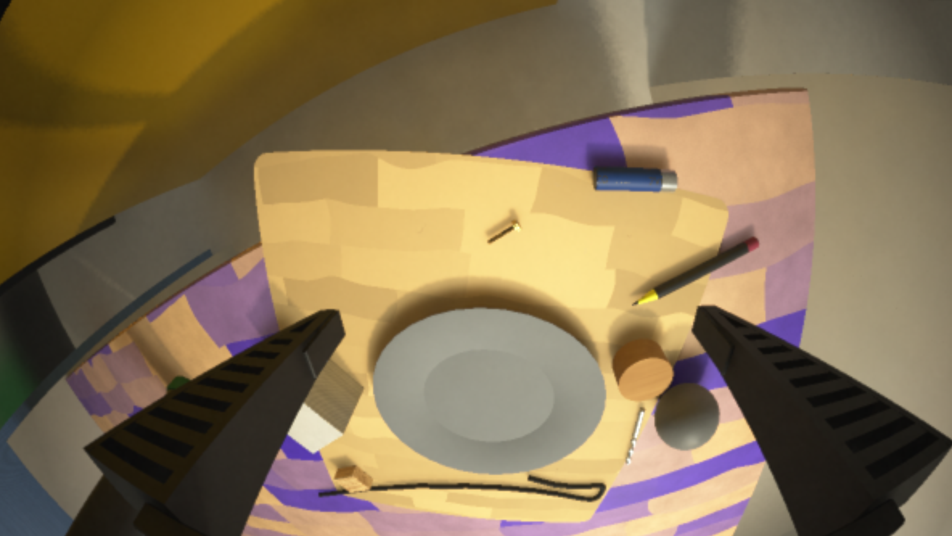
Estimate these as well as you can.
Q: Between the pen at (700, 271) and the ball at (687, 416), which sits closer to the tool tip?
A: It would be the pen.
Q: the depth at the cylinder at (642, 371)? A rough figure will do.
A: Approximately 241 millimeters.
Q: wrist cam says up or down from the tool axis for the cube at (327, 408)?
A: Needs to go down.
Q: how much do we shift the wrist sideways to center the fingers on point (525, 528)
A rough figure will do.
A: Around 17 millimeters right.
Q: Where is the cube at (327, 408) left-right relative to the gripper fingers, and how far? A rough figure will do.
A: It comes to 143 millimeters left.
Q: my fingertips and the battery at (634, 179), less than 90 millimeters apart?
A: Nope
